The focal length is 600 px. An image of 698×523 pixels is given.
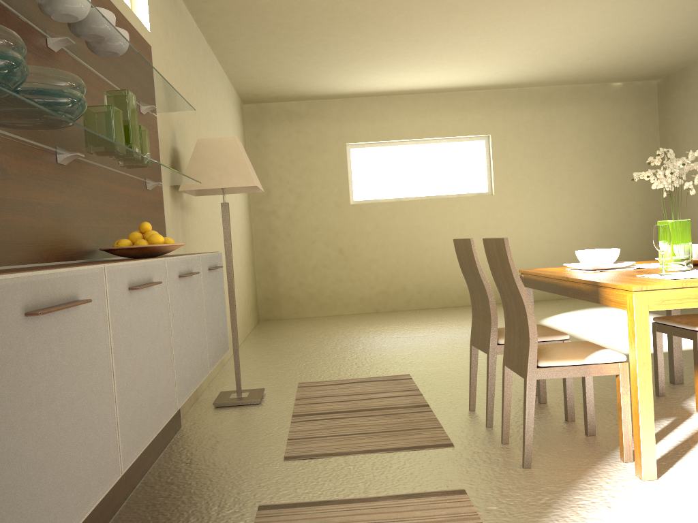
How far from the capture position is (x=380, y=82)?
7577mm

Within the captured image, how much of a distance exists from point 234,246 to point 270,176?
2.09 m

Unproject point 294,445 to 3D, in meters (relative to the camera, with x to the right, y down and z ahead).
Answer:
(-0.29, 0.96, 3.16)

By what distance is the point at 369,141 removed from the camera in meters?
8.36

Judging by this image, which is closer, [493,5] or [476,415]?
[476,415]

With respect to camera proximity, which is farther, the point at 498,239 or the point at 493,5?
the point at 493,5

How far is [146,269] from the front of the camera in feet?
6.41

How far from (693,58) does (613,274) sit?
596 cm

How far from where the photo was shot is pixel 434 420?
3410 mm

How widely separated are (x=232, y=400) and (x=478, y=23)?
4.09m

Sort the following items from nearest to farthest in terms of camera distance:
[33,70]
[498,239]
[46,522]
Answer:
[46,522] < [33,70] < [498,239]

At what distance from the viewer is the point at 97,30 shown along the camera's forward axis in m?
2.09

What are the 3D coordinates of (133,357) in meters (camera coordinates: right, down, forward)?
(-0.63, 0.28, 1.77)

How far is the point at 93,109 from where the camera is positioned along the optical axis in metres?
2.15

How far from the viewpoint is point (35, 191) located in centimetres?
197

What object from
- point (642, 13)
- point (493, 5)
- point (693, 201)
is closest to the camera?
point (493, 5)

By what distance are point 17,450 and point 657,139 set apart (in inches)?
361

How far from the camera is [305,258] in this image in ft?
27.5

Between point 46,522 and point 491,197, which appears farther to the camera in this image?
point 491,197

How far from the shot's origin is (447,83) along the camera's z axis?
7885mm

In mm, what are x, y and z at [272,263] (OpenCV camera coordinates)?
(-1052, 24, 8364)

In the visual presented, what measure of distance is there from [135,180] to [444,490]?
2.07 metres

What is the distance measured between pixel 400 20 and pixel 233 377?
346 cm
